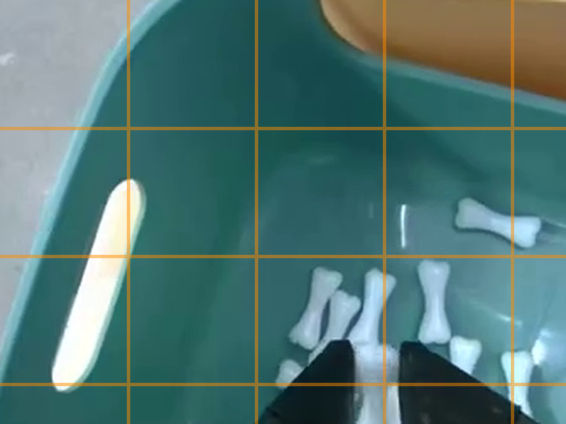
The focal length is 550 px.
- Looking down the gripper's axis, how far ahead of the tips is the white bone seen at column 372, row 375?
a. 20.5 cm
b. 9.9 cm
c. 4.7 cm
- c
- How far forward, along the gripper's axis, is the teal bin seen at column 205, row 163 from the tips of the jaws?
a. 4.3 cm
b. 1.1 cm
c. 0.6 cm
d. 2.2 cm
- a
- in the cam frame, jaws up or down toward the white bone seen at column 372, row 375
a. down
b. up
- a
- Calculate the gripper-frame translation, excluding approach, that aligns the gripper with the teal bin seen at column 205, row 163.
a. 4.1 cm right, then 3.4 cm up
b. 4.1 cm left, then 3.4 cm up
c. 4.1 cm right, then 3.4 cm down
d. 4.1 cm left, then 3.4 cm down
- b
